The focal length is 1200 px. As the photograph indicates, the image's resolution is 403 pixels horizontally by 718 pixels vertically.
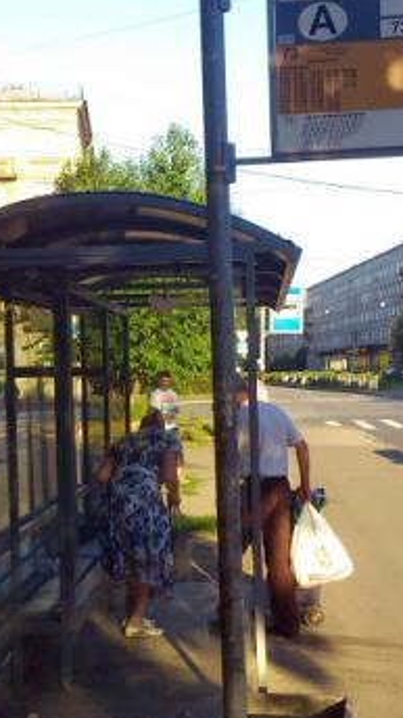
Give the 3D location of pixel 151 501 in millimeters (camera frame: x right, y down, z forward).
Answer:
(-304, 867, 7262)

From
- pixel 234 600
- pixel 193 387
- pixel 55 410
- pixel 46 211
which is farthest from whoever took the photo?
pixel 193 387

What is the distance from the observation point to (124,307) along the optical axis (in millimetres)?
9626

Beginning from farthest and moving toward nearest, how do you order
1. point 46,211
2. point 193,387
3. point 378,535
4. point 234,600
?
point 193,387 → point 378,535 → point 46,211 → point 234,600

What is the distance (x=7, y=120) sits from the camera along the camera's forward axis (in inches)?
2355

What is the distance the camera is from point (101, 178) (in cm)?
3092

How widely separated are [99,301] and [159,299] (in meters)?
0.51

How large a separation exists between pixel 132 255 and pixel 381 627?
427 cm

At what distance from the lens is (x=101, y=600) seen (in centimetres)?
889

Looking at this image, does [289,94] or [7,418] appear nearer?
[289,94]

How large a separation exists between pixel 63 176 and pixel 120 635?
28952 millimetres

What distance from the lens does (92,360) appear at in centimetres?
1024

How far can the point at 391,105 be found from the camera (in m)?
4.42

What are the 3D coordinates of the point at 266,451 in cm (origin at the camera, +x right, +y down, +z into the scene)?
(43, 62, 804)

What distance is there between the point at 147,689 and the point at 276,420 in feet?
7.50

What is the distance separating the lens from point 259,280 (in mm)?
8093

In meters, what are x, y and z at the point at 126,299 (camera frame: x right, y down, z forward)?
(-0.58, -0.46, 9.34)

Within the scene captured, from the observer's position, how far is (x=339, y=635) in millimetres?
8468

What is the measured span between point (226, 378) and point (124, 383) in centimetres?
636

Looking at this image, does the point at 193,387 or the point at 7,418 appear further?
the point at 193,387

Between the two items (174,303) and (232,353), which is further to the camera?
(174,303)

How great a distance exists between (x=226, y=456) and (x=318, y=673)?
12.2 ft

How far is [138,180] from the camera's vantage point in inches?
1154
